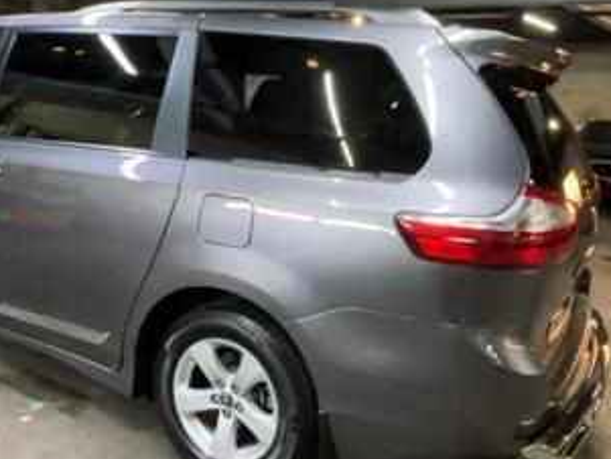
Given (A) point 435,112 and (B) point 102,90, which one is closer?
(A) point 435,112

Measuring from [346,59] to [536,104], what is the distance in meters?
0.64

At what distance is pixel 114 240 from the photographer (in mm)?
2231

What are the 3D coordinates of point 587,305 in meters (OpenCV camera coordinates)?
(1.03, 0.28, 2.35)

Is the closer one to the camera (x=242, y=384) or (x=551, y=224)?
(x=551, y=224)

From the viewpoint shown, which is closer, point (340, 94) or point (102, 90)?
point (340, 94)

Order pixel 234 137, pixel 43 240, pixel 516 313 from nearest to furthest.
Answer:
pixel 516 313
pixel 234 137
pixel 43 240

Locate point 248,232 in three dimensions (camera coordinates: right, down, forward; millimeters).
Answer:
(-167, 10, 1942)

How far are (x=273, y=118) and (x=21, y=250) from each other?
117 cm

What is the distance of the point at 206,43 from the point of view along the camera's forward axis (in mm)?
2166

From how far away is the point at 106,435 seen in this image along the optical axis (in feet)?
8.02

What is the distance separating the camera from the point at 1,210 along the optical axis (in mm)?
2526

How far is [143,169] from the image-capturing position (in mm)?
2171

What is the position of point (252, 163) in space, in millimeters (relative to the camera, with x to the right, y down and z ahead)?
(-159, -201, 1995)

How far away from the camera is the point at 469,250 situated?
1662mm

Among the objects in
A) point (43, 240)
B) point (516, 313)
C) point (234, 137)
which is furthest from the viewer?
point (43, 240)

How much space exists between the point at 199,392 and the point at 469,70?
4.38ft

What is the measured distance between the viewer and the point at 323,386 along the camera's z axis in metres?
1.89

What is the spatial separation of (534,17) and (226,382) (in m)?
11.1

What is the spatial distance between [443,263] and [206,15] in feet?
3.89

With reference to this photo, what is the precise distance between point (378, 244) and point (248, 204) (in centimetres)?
43

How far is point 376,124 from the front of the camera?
6.06 ft

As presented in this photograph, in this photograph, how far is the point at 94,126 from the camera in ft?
7.74
